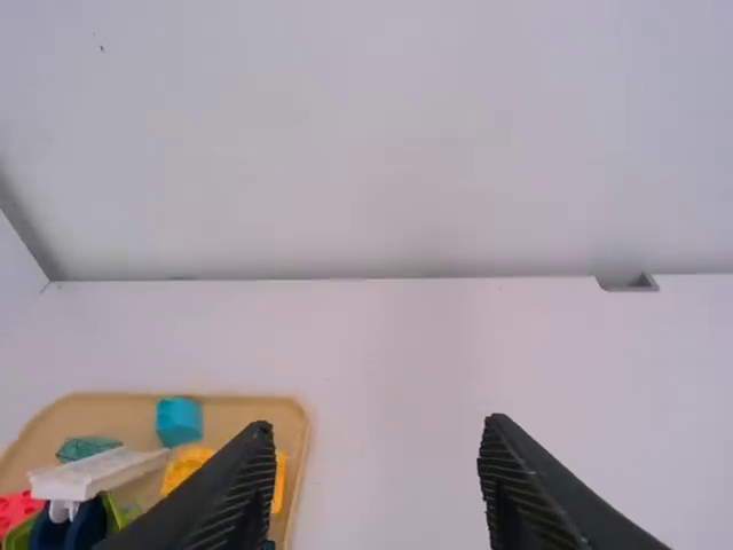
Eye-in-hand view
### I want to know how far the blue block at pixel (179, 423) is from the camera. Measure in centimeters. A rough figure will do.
About 39 cm

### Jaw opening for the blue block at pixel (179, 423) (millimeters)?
About 40 mm

